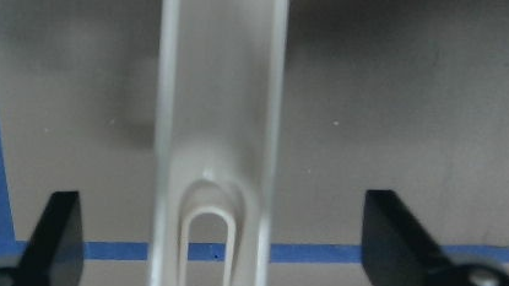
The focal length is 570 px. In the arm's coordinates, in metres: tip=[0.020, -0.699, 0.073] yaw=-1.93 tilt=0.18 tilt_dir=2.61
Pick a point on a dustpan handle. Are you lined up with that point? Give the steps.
Dustpan handle: at (218, 141)
Where the gripper would land: (224, 206)
Error right in the picture ≈ -0.002 m
Error up in the picture ≈ 0.025 m
Picture right, in the arm's axes = (cos(yaw), sin(yaw)) = (cos(-1.93), sin(-1.93)) = (-0.352, -0.936)
Picture up, in the arm's axes = (-sin(yaw), cos(yaw)) = (0.936, -0.352)
Move = error right × picture right + error up × picture up = -0.002 × (-0.352, -0.936) + 0.025 × (0.936, -0.352) = (0.024, -0.007) m
New position = tip + move = (0.020, -0.699) + (0.024, -0.007) = (0.044, -0.706) m
Length of the move = √(0.024² + (-0.007)²) = 0.025 m
Lined up (within 0.02 m)? 0.025 ≥ 0.02, so no
